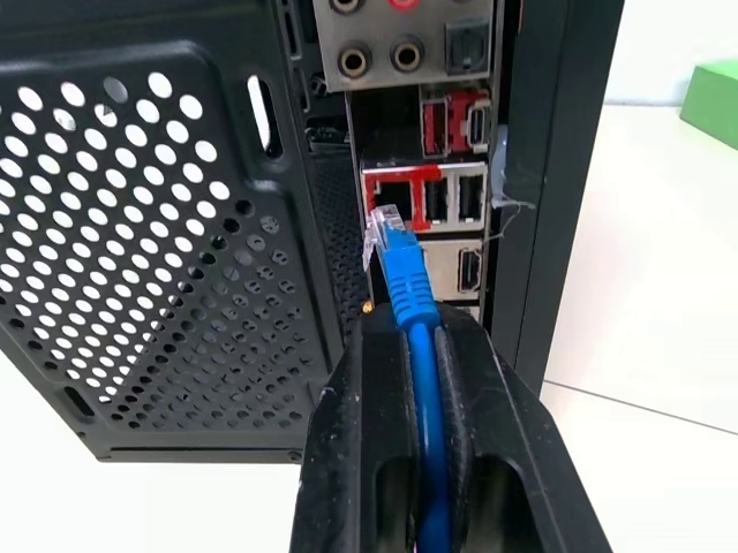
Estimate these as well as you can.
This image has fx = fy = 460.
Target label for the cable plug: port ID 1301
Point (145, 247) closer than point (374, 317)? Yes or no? no
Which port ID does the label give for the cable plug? The label gives port ID 1301.
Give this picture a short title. Gripper holding a blue network cable
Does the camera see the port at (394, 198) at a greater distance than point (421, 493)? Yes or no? yes
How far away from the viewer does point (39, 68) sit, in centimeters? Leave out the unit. 10.0
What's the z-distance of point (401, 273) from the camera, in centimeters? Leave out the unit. 9.1
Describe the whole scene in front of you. Your black gripper is holding a blue cable with a clear plastic connector, pointed at a panel of ports on a black computer case. To the left is a black panel full of round ventilation holes. The surroundings are mostly white, with part of a green object at the upper right.
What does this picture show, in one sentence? A black gripper holds a blue ethernet cable up to the ports on the back of a black computer case.
